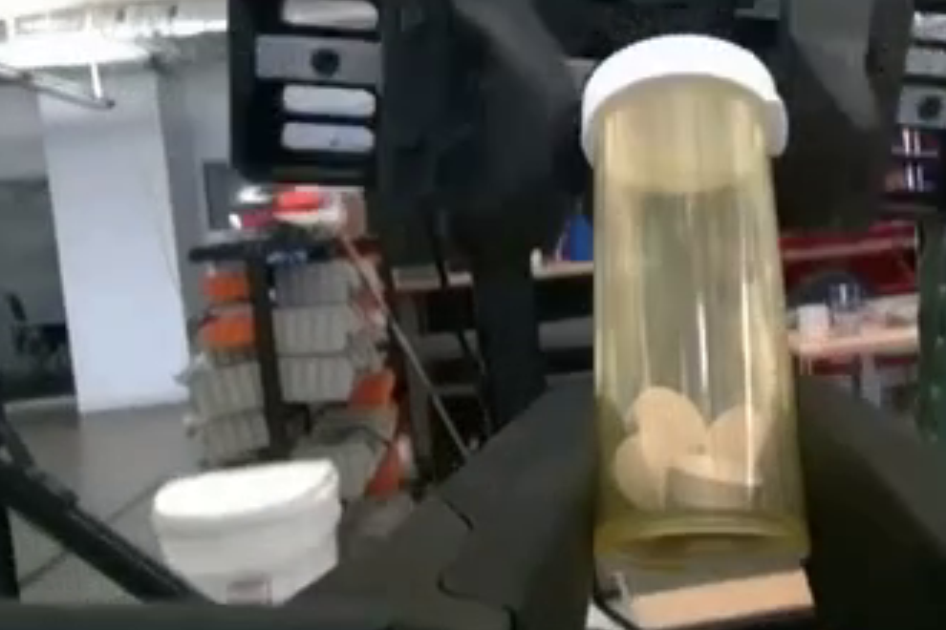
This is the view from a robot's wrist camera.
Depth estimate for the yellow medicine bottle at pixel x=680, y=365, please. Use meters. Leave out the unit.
0.097

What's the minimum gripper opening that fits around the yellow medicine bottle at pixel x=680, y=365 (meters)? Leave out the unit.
0.021

